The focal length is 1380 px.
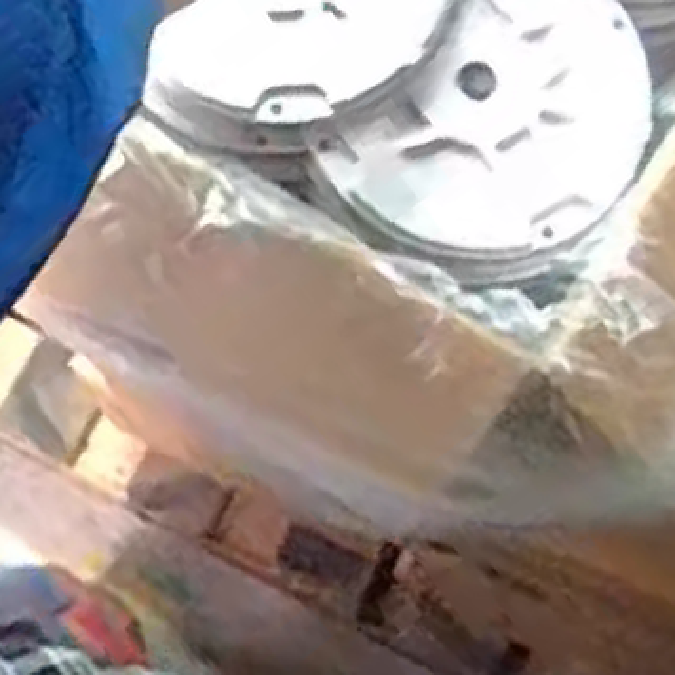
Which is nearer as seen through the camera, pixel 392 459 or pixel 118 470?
pixel 392 459

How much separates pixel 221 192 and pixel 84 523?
2.646ft

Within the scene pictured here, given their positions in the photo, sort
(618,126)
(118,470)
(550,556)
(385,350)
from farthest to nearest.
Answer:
(118,470) > (550,556) > (618,126) > (385,350)

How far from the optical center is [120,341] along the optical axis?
0.567 m

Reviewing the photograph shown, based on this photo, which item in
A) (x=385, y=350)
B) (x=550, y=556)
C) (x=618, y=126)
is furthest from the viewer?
(x=550, y=556)

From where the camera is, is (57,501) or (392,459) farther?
(57,501)

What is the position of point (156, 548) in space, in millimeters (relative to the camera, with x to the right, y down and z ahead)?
(-162, 186, 1252)

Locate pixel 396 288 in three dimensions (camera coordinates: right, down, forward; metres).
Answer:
(0.020, -0.017, 0.483)

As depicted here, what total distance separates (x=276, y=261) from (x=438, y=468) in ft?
0.342

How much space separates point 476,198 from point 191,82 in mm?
119

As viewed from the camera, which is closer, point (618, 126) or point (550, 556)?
point (618, 126)

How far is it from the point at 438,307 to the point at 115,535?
0.829 m

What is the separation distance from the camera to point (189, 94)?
0.525 m

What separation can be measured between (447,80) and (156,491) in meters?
0.688

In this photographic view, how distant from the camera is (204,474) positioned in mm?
1149

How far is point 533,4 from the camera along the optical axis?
55.0 cm

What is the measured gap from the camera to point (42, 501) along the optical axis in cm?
125.3

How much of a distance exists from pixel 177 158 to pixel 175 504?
0.690m

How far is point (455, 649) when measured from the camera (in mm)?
1104

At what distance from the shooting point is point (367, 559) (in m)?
1.127

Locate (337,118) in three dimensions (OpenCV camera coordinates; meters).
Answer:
(0.000, -0.085, 0.532)

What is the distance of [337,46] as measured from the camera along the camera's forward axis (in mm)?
529

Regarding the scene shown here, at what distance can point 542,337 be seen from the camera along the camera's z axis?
1.601ft
